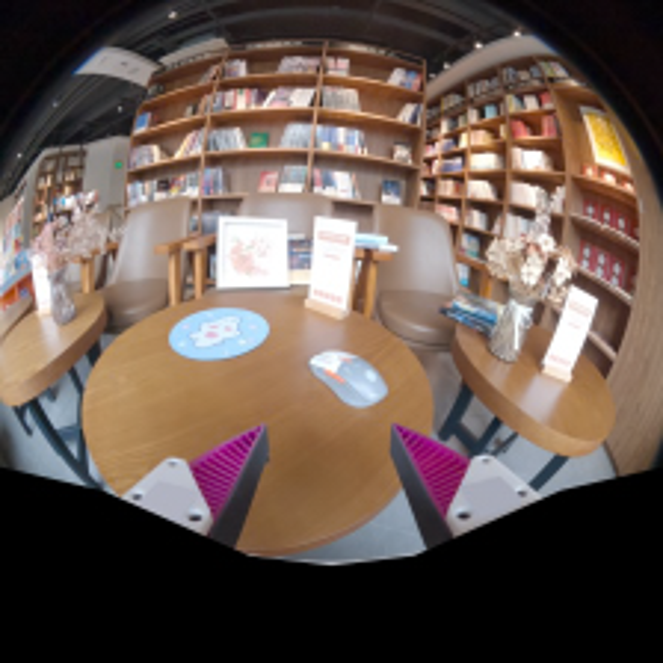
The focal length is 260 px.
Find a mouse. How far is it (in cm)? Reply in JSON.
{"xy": [356, 383], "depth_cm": 34.5}
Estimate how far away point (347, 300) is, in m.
0.572
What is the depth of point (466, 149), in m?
2.235
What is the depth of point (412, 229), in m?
1.165
